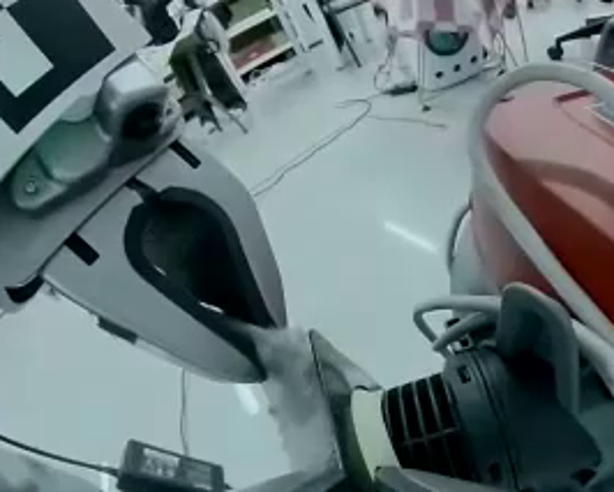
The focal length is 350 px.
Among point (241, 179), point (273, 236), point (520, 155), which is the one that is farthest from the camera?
point (241, 179)

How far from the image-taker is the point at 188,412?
0.716 meters

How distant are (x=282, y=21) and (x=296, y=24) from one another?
8.19 inches

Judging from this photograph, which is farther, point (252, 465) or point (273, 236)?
point (273, 236)

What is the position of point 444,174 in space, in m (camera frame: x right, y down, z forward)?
(0.367, -0.204, 0.905)

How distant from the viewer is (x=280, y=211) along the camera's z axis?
116.2 centimetres

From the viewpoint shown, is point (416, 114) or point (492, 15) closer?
point (492, 15)

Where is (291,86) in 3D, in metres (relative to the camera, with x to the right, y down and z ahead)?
(-0.134, -1.187, 2.572)

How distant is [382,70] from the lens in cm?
189.6

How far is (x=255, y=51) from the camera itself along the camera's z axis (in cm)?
378.7

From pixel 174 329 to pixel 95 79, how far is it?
10.0 centimetres

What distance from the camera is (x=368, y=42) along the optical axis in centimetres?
276.9

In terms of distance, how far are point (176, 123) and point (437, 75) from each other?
139.8 centimetres

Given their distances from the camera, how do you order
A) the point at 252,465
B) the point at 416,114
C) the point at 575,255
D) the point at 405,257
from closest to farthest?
the point at 575,255 → the point at 252,465 → the point at 405,257 → the point at 416,114

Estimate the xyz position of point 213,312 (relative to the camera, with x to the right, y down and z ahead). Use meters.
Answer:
(-0.042, 0.029, 0.156)

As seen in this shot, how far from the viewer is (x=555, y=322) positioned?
7.8 cm

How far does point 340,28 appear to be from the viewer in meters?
2.153

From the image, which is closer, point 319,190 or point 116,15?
point 116,15

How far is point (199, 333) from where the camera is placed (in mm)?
145

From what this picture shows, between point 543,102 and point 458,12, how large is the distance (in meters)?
0.941

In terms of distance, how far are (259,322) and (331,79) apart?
7.656ft

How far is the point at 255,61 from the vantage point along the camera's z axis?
3723 mm

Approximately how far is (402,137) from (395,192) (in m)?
0.331
